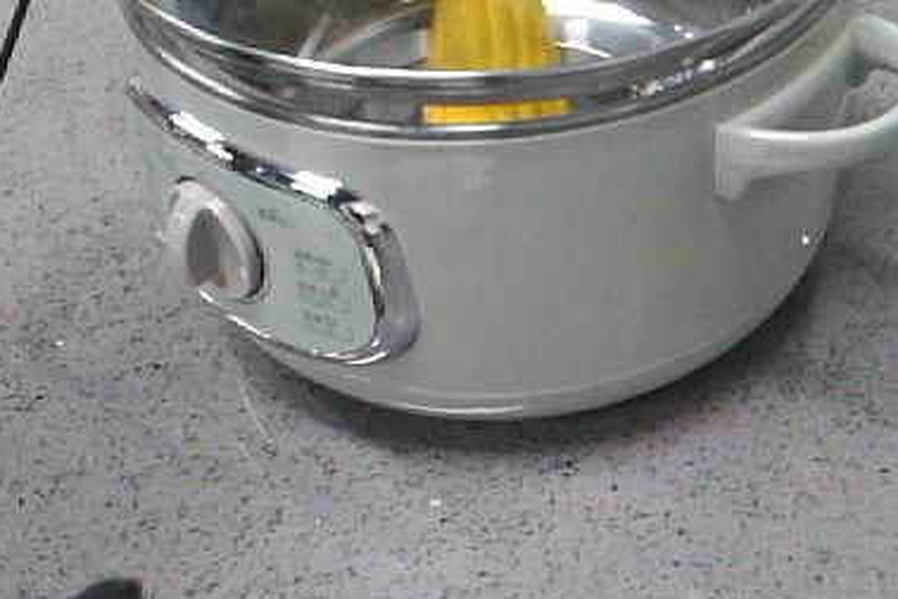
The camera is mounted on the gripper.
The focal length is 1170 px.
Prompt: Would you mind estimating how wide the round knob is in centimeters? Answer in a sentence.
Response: I'd put it at 3.8 cm.

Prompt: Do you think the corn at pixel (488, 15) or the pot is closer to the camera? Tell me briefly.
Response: Closer: the pot

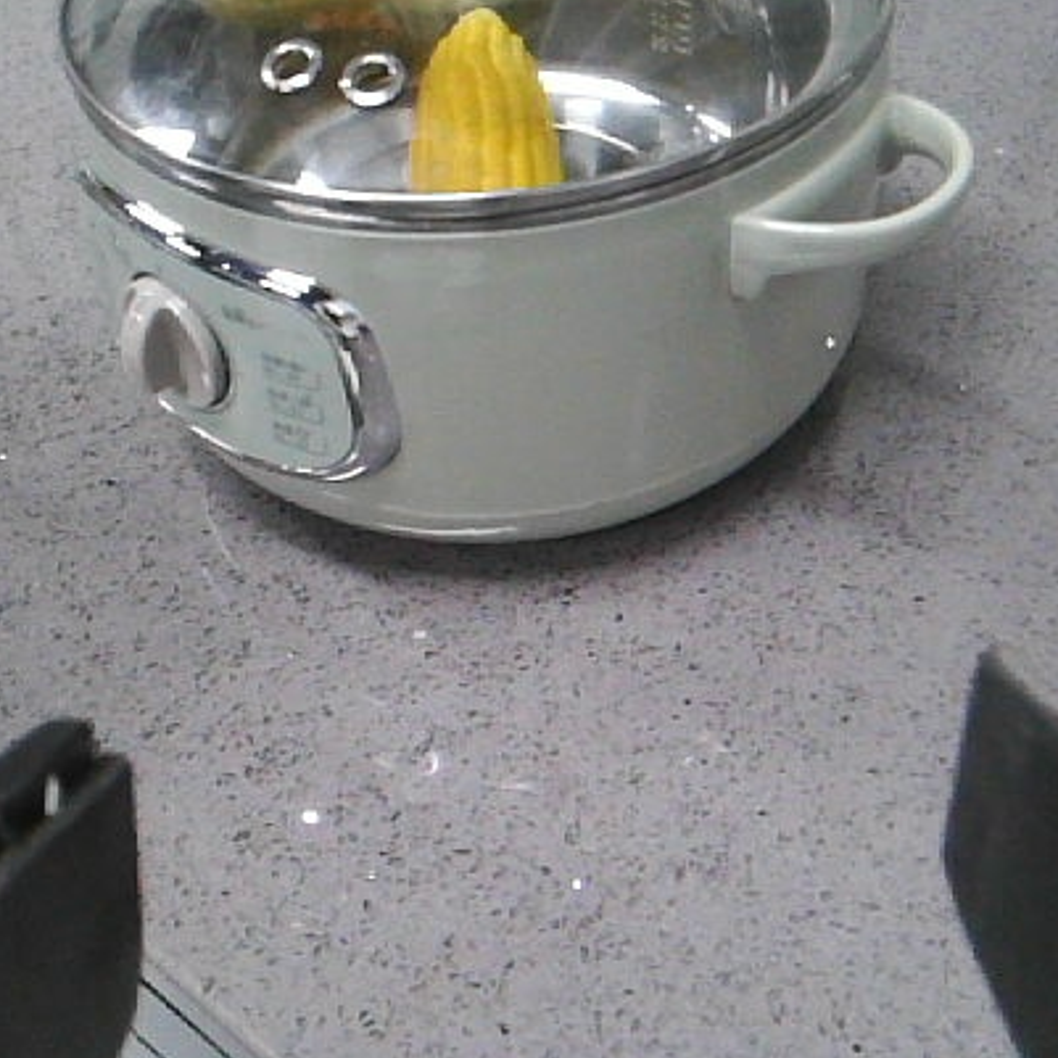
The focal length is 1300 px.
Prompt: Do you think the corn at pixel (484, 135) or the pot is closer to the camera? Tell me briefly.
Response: Closer: the pot

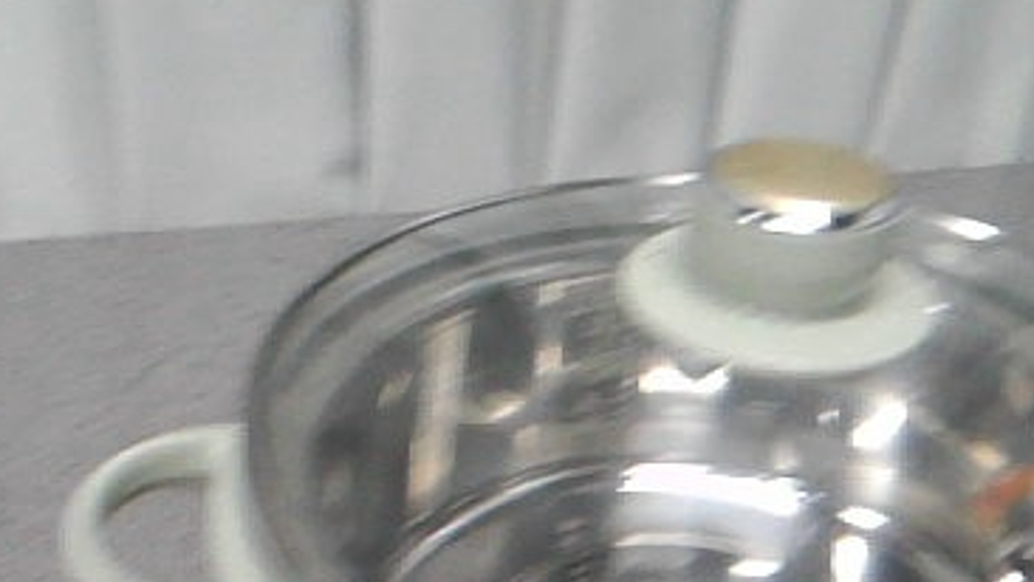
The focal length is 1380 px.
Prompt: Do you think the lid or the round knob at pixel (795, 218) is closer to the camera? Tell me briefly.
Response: Closer: the round knob

